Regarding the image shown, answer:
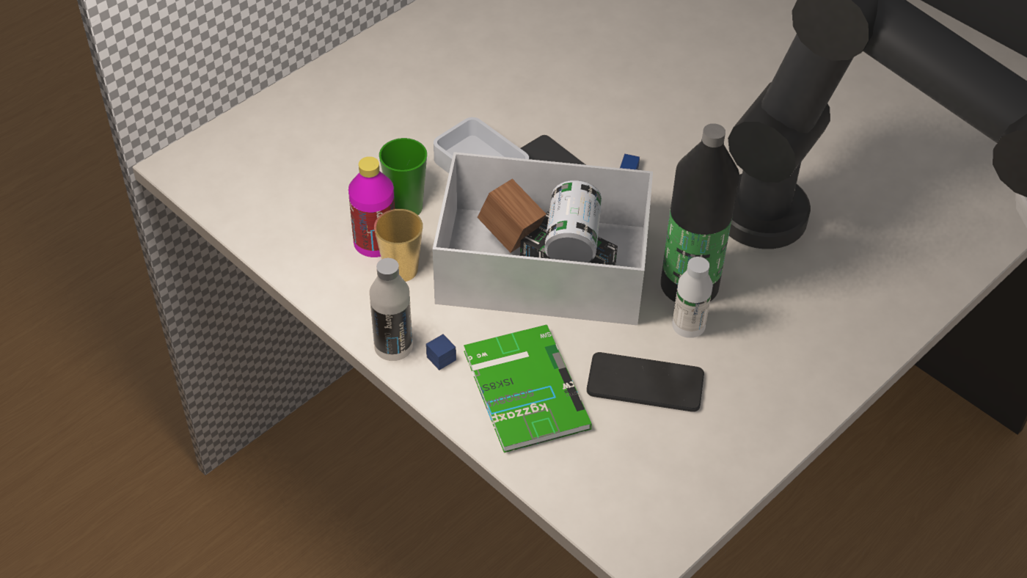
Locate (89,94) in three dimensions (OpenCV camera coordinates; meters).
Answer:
(-1.083, -0.496, 3.750)

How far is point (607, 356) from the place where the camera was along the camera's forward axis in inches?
82.42

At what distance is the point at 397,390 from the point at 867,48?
0.79 meters

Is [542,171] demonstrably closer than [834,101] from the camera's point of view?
Yes

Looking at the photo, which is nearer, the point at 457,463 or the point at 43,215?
the point at 457,463

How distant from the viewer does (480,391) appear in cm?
205.9

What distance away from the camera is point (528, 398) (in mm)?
2034

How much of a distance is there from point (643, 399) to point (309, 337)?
112.2 centimetres

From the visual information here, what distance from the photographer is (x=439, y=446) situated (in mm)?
3052

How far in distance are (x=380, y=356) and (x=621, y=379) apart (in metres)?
0.34

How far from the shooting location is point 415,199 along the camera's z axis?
2.24m

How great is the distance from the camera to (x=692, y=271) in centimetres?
203.9

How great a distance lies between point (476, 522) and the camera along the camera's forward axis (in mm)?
2932

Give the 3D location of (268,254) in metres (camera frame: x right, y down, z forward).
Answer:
(-0.371, -0.053, 2.224)

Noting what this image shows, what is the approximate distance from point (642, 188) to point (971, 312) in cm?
109.9

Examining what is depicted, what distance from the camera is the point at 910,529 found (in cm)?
293.6

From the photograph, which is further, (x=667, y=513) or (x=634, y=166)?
(x=634, y=166)
